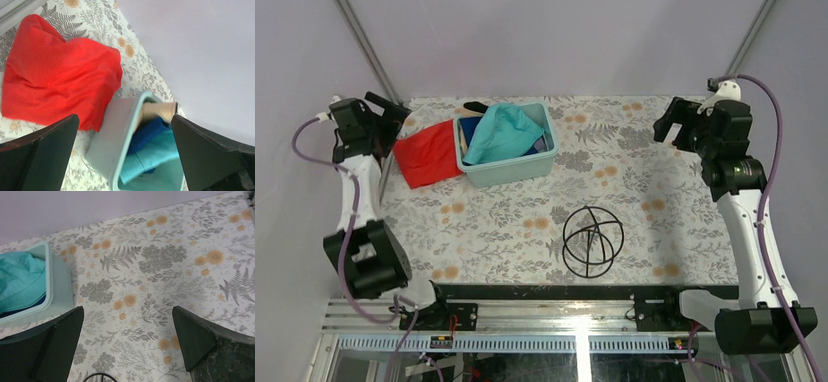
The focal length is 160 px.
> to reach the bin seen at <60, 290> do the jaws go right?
No.
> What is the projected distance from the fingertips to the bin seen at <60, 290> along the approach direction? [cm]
21.4
